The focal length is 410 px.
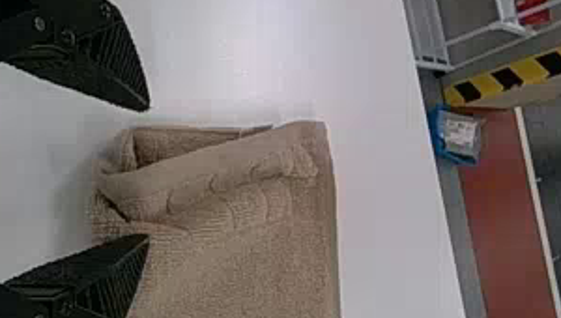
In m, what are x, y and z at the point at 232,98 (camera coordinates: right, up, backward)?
(-0.032, 0.042, -0.281)

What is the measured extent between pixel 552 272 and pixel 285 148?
300.5 cm

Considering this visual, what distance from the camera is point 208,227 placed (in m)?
0.24

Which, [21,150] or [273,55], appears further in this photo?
[273,55]

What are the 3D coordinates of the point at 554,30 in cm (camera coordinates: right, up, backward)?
(111.0, 51.9, -160.6)

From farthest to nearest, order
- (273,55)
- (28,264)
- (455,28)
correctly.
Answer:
(455,28) → (273,55) → (28,264)

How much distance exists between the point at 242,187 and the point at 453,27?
6.614ft

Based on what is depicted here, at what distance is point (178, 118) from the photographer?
25.6 cm

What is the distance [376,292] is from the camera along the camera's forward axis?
32.9 cm

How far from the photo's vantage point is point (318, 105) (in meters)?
0.33

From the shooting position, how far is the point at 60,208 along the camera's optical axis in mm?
210

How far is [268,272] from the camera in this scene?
26.9 cm

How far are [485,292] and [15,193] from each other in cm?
231.5

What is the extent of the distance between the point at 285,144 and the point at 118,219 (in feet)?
0.37

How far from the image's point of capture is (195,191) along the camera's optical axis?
0.792 feet

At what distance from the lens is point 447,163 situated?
2038 millimetres

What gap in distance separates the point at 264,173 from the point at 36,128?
0.13 metres

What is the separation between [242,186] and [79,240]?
97mm

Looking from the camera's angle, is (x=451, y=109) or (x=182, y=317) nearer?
(x=182, y=317)

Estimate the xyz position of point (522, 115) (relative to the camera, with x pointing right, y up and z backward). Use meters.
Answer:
(1.657, 0.301, -2.710)

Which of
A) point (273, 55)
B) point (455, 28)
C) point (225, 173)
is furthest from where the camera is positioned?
point (455, 28)

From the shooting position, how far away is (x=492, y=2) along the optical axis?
1.80 metres

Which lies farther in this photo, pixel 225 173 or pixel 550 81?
pixel 550 81
